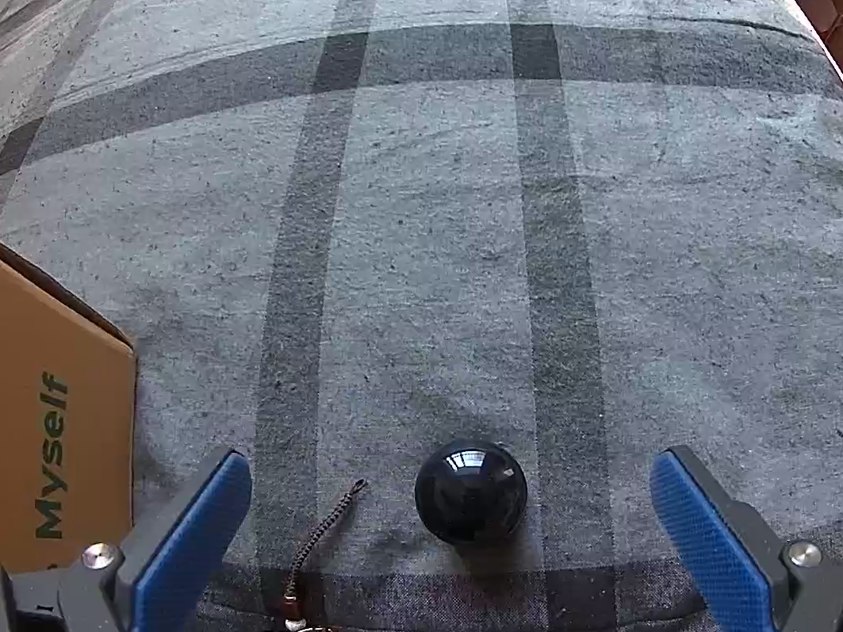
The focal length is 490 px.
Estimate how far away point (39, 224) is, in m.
0.24
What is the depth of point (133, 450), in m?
0.19
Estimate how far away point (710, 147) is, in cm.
22.8
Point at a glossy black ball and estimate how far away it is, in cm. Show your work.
Pixel: (471, 491)
Edge pixels: (414, 490), (528, 496)
Apparent size = sqrt((528 - 414)**2 + (496 - 490)**2) = 114 px
True size ~ 3.7 cm
Depth = focal length * true size / apparent size = 490 * 3.7 / 114 = 15.9 cm
